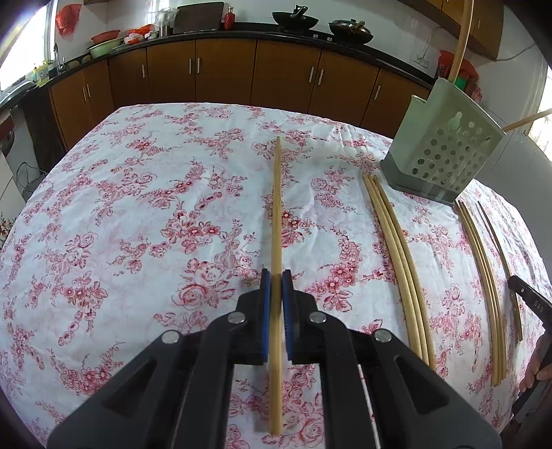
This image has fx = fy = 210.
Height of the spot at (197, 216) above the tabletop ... 0 inches.
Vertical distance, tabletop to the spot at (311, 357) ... 2 inches.
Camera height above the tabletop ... 5 inches.
